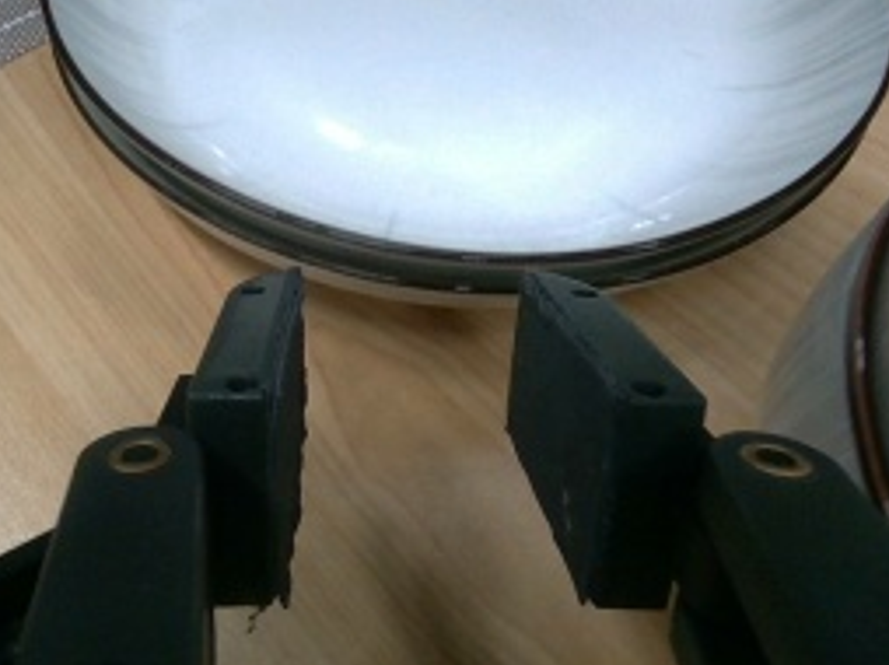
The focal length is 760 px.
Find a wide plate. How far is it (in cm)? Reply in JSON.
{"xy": [470, 54], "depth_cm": 18.7}
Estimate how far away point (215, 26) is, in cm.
18.4
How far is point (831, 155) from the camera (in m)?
0.128
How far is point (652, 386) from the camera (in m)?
0.073
